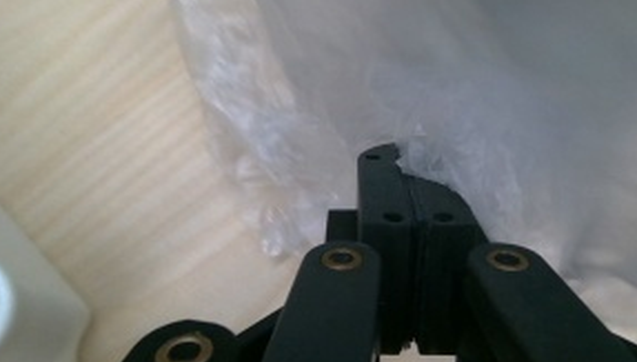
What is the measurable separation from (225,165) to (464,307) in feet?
0.412

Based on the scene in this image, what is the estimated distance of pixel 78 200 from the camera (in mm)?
184

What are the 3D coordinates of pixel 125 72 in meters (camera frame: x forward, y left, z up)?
(0.206, 0.079, 0.045)

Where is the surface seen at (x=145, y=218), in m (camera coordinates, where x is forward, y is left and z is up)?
(0.180, 0.062, -0.014)

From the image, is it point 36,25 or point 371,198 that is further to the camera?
point 36,25

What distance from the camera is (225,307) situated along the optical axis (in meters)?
0.166

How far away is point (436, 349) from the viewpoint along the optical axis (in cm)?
8.4

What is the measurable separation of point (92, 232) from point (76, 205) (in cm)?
1.3

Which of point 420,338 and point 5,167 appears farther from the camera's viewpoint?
point 5,167

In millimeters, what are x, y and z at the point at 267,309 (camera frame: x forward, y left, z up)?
(165, 17, -44)

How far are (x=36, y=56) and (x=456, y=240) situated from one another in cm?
20.0

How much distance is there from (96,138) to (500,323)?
17.5 cm

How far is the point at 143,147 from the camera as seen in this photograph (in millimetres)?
192

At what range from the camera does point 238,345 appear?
64mm

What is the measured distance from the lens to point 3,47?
21.4 centimetres

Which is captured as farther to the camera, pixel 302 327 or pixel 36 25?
pixel 36 25

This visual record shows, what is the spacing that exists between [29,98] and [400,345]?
184mm

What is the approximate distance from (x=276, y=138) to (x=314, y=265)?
0.107m

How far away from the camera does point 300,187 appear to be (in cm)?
17.3

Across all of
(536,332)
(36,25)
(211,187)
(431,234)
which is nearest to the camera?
(536,332)

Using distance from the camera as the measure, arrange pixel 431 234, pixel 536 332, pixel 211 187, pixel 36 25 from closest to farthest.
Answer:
pixel 536 332, pixel 431 234, pixel 211 187, pixel 36 25

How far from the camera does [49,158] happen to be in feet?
0.627

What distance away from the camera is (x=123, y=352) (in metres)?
0.162
